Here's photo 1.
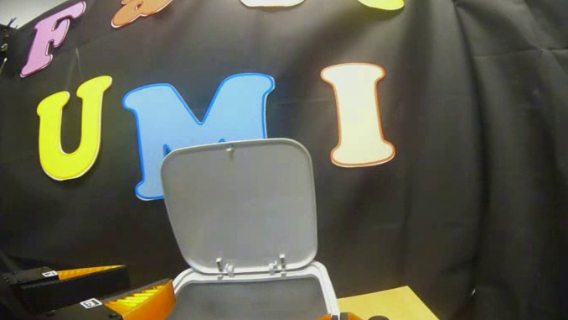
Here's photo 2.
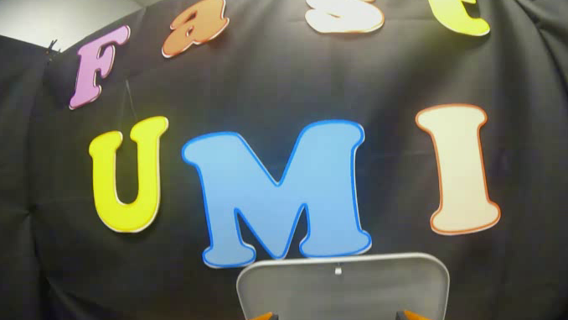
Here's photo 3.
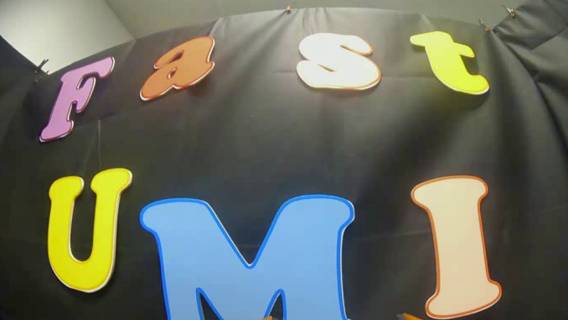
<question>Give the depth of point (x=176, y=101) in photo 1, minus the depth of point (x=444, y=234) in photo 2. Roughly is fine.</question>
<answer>145 millimeters</answer>
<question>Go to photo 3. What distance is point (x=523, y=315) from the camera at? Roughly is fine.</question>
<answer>285 millimeters</answer>
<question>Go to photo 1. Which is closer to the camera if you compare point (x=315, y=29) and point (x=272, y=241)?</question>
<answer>point (x=272, y=241)</answer>
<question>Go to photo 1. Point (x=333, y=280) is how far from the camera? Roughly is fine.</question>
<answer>641 millimeters</answer>
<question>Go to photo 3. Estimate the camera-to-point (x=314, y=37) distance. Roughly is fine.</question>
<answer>642 millimeters</answer>
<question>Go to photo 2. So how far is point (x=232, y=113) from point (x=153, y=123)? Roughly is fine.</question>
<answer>208 millimeters</answer>
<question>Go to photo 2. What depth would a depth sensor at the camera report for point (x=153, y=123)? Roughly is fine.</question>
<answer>579 millimeters</answer>
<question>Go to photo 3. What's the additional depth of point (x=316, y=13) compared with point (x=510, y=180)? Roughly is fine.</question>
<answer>263 millimeters</answer>
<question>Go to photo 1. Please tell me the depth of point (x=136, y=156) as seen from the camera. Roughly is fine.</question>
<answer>584 millimeters</answer>
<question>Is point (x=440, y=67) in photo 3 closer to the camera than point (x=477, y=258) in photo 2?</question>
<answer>no</answer>
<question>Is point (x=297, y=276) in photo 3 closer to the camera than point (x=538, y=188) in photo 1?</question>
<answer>yes</answer>
